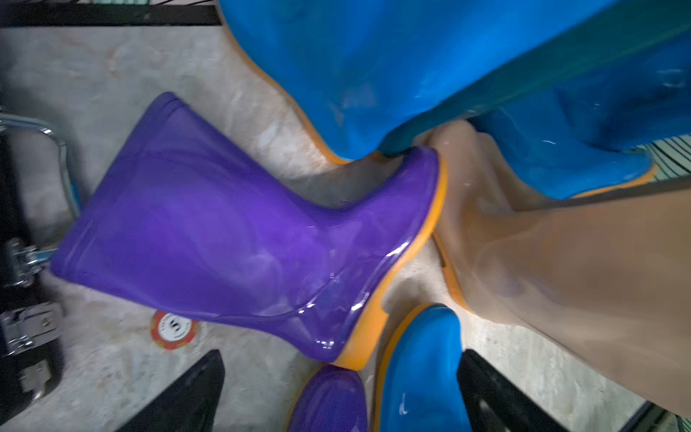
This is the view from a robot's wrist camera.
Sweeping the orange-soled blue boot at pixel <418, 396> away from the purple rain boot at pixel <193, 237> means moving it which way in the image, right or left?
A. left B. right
B
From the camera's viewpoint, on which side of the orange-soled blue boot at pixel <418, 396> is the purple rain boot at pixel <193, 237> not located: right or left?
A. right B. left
A
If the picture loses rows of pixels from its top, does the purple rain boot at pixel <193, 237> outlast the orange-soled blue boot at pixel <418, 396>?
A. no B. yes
A
